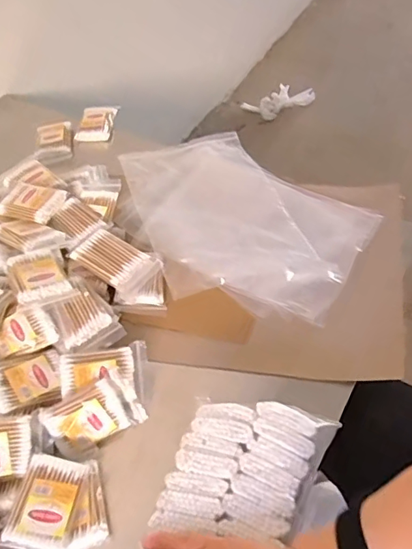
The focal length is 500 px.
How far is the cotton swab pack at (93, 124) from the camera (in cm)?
85.0
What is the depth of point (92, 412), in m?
0.502
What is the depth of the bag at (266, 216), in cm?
66.1
